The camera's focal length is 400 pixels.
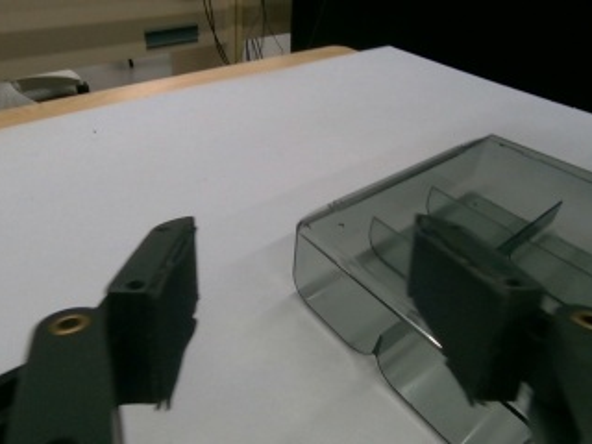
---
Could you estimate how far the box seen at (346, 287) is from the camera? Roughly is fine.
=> 18 centimeters
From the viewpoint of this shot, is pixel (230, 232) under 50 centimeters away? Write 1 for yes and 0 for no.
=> 1
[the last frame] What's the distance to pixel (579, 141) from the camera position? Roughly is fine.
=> 41 centimeters
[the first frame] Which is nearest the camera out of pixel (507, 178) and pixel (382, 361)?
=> pixel (382, 361)
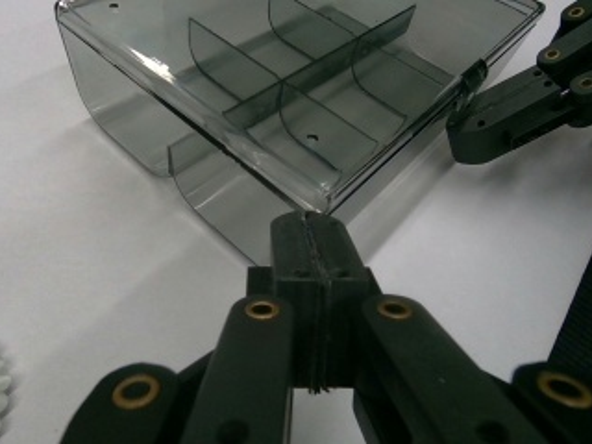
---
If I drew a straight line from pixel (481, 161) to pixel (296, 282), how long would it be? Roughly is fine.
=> 13 centimeters
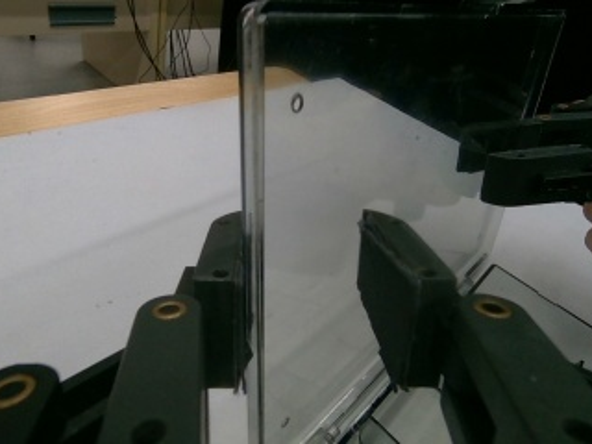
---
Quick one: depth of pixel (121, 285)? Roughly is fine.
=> 21 centimeters
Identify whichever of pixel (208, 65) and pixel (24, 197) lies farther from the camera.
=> pixel (208, 65)
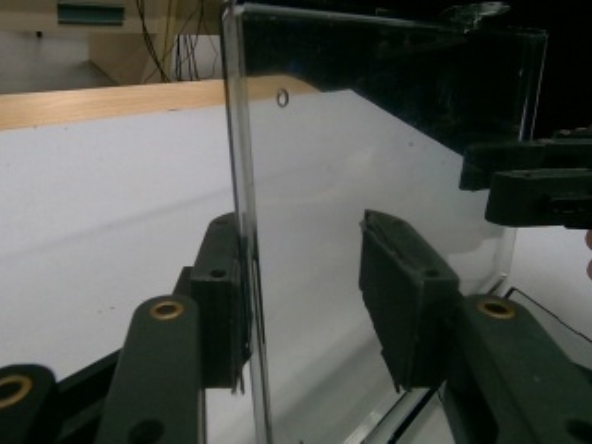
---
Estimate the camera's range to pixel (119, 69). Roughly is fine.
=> 162 centimeters
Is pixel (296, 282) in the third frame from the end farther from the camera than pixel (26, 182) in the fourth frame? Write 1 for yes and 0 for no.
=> 0
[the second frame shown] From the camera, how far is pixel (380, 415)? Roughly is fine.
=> 7 centimeters
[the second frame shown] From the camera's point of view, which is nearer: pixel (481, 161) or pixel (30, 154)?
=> pixel (30, 154)
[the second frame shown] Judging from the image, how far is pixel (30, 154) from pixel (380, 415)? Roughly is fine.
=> 16 centimeters
